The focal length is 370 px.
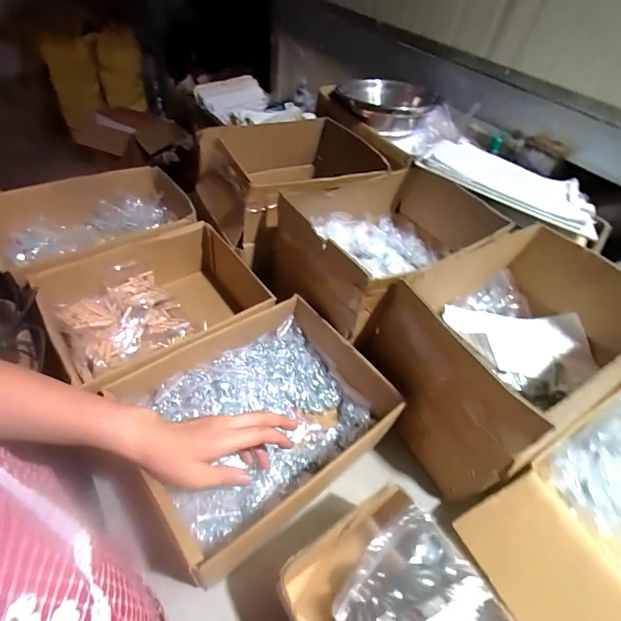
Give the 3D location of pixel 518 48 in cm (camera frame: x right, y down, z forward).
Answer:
(42.5, -53.9, 77.3)

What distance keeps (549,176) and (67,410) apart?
955mm

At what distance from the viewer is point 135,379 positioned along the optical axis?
0.47 metres

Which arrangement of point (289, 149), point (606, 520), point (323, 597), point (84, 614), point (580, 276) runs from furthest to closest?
point (289, 149) → point (580, 276) → point (606, 520) → point (323, 597) → point (84, 614)

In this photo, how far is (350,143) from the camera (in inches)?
30.98

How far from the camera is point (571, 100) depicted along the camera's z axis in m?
0.72

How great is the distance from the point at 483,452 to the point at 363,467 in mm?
177

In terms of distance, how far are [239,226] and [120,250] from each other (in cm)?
20.9

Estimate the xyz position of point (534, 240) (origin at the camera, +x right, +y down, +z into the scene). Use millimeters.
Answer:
(353, -111, 596)

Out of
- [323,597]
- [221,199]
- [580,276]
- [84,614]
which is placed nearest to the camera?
[84,614]

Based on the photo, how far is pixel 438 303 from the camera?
23.67 inches

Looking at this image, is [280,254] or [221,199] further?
[221,199]

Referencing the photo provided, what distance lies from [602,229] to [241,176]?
2.311 feet

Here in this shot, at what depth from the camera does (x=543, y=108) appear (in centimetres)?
75.9

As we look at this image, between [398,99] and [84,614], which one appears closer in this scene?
[84,614]

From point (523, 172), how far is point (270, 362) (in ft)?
2.20

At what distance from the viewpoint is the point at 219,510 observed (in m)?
0.42

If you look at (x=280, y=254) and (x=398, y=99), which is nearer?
(x=280, y=254)

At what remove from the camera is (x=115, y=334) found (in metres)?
0.57

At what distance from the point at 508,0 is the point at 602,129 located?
0.32 meters

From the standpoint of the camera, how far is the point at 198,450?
37.9cm

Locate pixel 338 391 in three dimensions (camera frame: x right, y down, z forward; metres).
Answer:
(0.043, 0.128, 0.585)

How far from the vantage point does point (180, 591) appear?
0.42m
